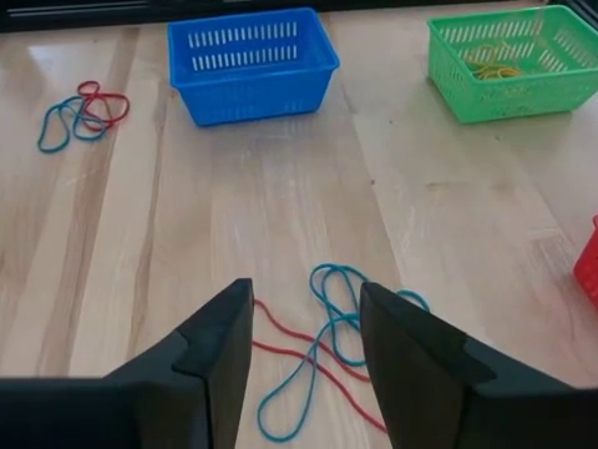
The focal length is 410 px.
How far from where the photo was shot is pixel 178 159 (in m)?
0.370

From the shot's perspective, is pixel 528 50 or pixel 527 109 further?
pixel 528 50

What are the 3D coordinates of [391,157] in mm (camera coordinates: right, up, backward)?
(85, 61, -379)

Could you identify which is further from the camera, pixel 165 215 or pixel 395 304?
pixel 165 215

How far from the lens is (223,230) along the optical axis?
1.062ft

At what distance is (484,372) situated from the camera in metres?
0.064

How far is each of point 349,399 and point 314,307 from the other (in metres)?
0.065

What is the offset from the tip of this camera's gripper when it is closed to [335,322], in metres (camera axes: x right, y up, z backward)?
(0.022, -0.049, -0.172)

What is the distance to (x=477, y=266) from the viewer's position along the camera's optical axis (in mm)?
313

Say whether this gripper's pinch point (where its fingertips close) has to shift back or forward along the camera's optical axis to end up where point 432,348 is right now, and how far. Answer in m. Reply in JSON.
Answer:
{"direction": "back", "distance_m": 0.038}

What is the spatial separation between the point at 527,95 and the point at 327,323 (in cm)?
28.7

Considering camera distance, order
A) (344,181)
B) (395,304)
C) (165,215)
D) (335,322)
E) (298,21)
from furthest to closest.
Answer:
(298,21) → (344,181) → (165,215) → (335,322) → (395,304)

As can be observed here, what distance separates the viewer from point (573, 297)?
30.0 cm

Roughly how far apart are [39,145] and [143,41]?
19.4cm

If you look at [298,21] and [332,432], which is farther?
[298,21]

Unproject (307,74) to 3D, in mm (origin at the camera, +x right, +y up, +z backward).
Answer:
(7, 135, -363)

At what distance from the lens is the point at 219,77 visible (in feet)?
1.436

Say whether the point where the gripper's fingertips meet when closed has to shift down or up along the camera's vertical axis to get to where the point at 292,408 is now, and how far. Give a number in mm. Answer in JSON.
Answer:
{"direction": "down", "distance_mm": 94}

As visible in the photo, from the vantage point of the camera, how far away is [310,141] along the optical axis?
0.388 m

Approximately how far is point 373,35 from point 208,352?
51.8cm

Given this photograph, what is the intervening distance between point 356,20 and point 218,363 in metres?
0.548

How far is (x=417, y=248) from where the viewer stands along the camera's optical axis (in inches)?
12.60

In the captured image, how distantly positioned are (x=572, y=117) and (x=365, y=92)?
20.5 cm

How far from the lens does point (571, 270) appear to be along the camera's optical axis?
0.314 meters

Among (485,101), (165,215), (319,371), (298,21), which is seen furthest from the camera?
(298,21)

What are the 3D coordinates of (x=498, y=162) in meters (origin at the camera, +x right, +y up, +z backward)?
(0.182, 0.056, -0.379)

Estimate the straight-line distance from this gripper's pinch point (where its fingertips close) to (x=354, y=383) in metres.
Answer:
0.172
